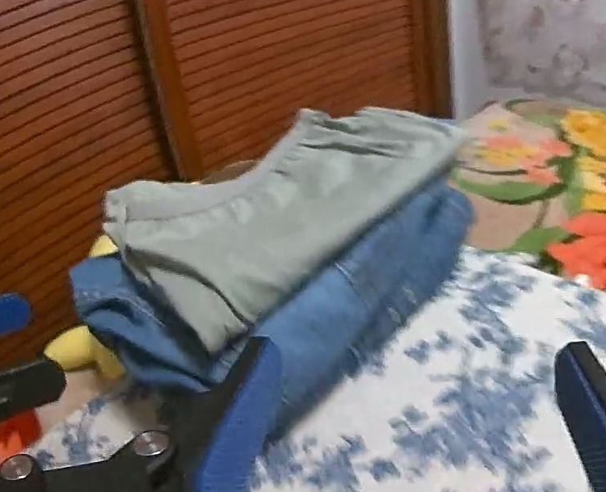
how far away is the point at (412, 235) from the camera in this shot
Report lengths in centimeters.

31.3

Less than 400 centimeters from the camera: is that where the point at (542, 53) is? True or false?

True.

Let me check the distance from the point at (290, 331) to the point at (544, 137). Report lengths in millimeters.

1061

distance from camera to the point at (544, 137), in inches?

43.0

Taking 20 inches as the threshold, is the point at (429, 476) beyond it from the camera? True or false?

False.

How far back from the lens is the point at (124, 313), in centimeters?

29.7

